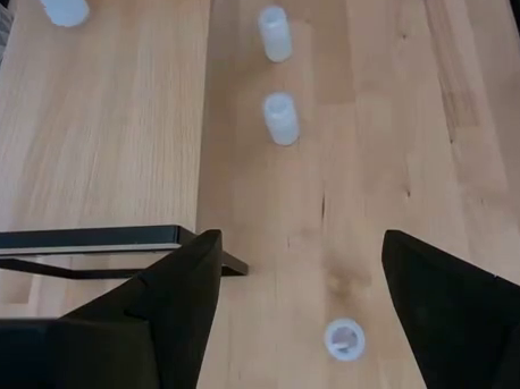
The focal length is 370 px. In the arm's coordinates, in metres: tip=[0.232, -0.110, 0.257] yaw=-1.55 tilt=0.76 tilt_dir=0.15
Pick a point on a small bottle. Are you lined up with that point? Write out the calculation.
Small bottle: at (273, 16)
Where the gripper would land if it went straight down: (314, 315)
Gap right in the picture: about -0.029 m
Gap up in the picture: about 0.308 m
Picture right, in the arm's axes = (cos(yaw), sin(yaw)) = (cos(-1.55), sin(-1.55)) = (0.021, -1.000)
Picture up, in the arm's axes = (-sin(yaw), cos(yaw)) = (1.000, 0.021)
Move = gap right * picture right + gap up * picture up = -0.029 * (0.021, -1.000) + 0.308 * (1.000, 0.021) = (0.307, 0.035) m
Target = tip + move = (0.232, -0.110) + (0.307, 0.035) = (0.539, -0.075) m
Length of the move = sqrt(0.307^2 + 0.035^2) = 0.309 m
Lined up (within 0.02 m)? 0.309 >= 0.02, so no
